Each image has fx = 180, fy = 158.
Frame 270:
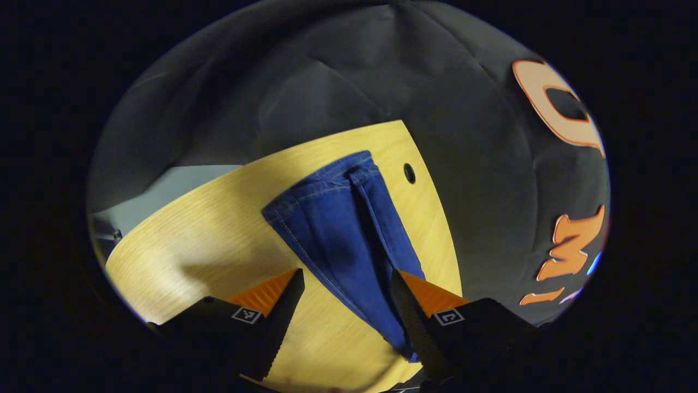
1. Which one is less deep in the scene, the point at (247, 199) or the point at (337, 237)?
point at (247, 199)
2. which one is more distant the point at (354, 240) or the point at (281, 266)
point at (354, 240)
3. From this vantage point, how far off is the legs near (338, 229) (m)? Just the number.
0.200
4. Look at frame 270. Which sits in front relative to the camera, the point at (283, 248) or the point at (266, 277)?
point at (266, 277)
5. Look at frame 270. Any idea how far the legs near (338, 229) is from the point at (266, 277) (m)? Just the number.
0.101
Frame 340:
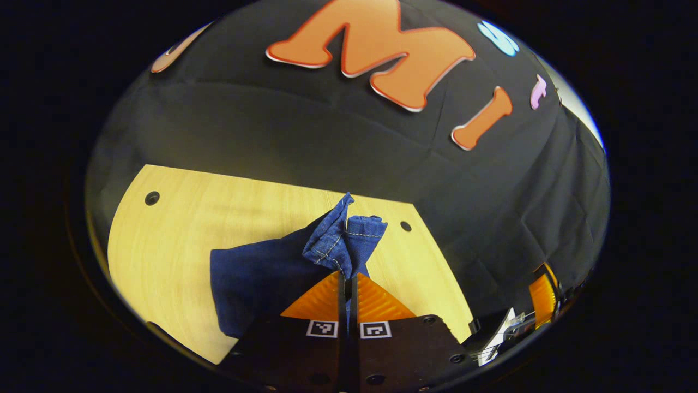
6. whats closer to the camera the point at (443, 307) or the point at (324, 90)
point at (324, 90)
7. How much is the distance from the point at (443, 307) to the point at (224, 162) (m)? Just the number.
0.889
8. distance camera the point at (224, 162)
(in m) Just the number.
0.405
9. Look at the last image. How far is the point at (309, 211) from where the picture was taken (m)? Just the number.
0.527
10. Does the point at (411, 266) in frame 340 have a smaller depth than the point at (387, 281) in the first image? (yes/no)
no
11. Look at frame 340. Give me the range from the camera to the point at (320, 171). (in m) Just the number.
0.506
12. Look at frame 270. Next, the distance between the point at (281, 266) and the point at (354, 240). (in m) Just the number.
0.097
